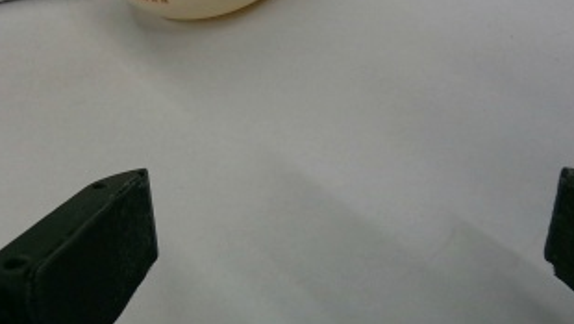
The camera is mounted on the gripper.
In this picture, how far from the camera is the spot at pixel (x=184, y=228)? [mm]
The depth is 142 millimeters.
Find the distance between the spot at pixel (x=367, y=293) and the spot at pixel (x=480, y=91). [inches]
They're about 3.3 inches apart.
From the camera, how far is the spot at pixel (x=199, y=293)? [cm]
The spot at pixel (x=199, y=293) sits about 13.0 centimeters away.
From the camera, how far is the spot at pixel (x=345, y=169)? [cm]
Roughly 14.0 centimeters.
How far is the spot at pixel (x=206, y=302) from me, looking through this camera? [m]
The depth is 0.128 meters.
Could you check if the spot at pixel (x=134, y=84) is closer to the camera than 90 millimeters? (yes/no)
no
